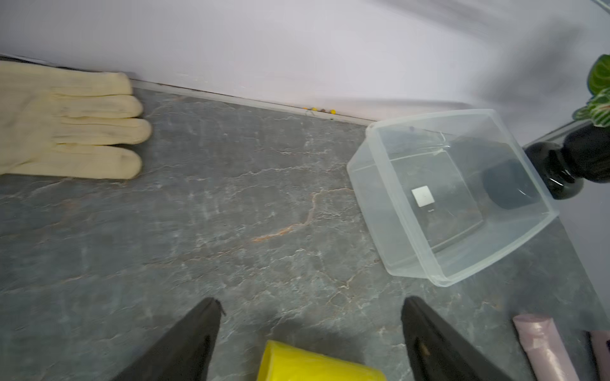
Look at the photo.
If the small white label seen at (x=422, y=195) were shoved sideways into the pink roll seen at (x=538, y=335), which side of the small white label seen at (x=422, y=195) would take the hit, right or left, as the camera sees it?
right
Which sideways nudge to the small white label seen at (x=422, y=195) is the risky one with the pink roll seen at (x=538, y=335) nearby, right or left from the camera's view?
right
